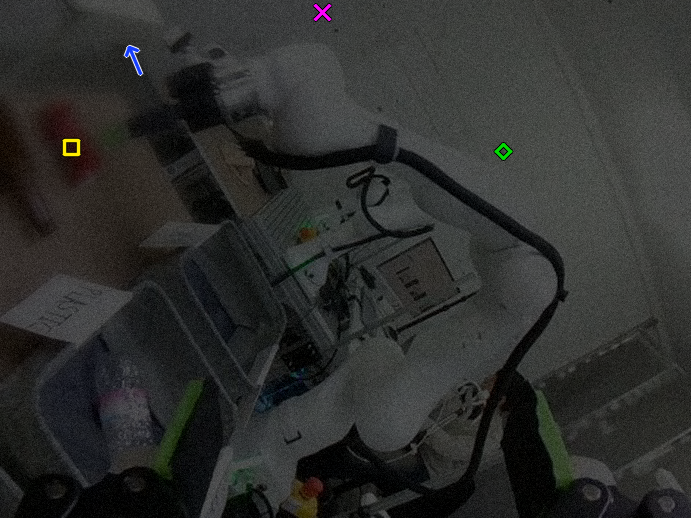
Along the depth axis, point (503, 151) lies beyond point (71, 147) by 2.61 m.
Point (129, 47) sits 3.22 m from the camera.
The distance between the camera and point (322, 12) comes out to 3.08 m.
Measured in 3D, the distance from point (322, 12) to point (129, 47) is 1.33 m.
